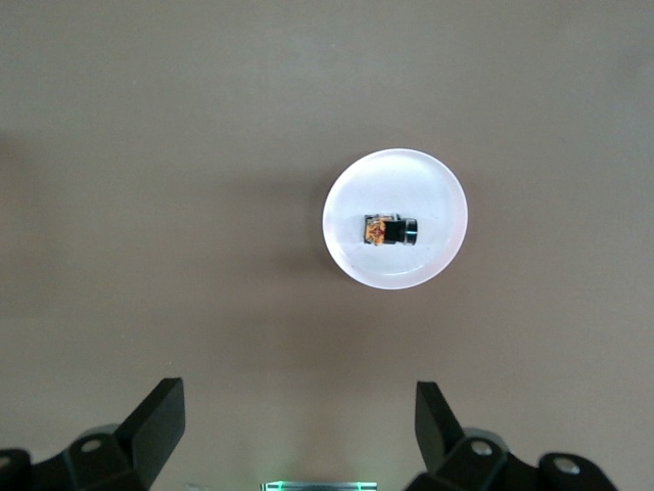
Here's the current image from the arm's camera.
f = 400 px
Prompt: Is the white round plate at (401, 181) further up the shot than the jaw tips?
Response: Yes

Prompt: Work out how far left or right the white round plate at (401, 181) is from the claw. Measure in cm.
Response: Right: 11 cm

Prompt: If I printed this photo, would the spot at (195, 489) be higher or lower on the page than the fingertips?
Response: Lower

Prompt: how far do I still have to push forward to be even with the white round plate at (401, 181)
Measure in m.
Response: 0.35 m

